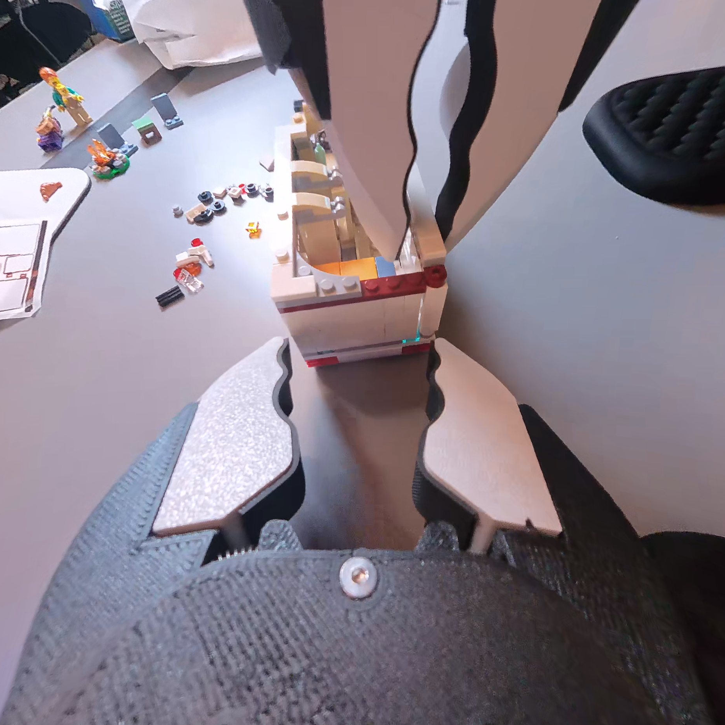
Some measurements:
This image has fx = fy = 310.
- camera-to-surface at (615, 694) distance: 39 mm
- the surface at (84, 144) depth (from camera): 305 mm
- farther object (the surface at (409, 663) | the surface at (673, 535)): the surface at (673, 535)
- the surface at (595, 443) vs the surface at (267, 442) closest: the surface at (267, 442)
